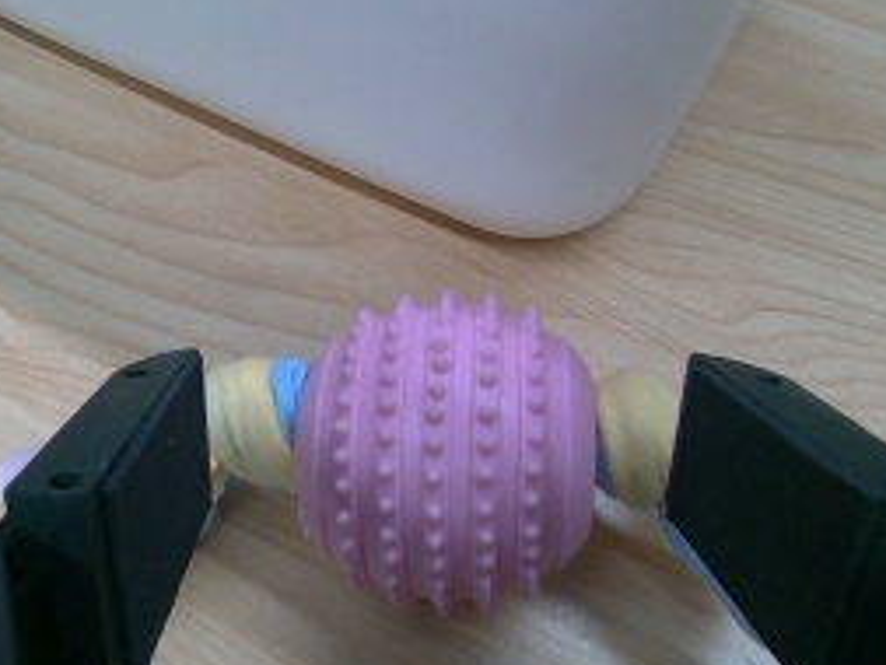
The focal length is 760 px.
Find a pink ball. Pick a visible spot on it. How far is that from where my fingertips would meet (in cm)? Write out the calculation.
Where the fingertips would meet: pixel (436, 436), depth ≈ 11.2 cm
Pink ball: pixel (446, 404), depth ≈ 11.4 cm
Forward = object depth - fingertip depth = 11.4 - 11.2 = 0.2 cm
Right of the fingertips ≈ 0.2 cm
Down from the fingertips ≈ -0.5 cm
Total distance = √(forward² + right² + down²) = √(0.2² + 0.2² + (-0.5)²) = 0.6 cm
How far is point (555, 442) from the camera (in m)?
0.115
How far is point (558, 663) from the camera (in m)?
0.146
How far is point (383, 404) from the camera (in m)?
0.115
